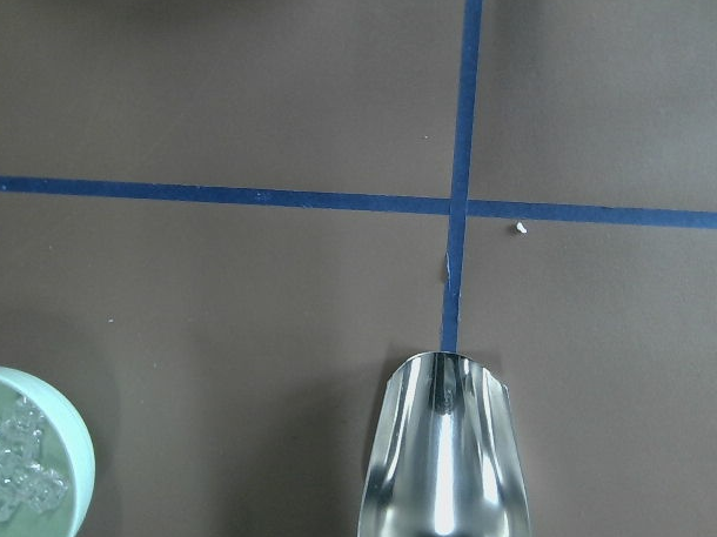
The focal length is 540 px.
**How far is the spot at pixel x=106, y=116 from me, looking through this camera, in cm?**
34.2cm

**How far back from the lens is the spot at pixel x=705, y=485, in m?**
0.336m

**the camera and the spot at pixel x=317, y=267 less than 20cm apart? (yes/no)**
no

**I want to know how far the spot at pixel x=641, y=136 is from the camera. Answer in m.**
0.324m

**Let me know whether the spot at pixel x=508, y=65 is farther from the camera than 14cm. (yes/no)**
yes

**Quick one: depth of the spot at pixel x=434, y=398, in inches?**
12.7in

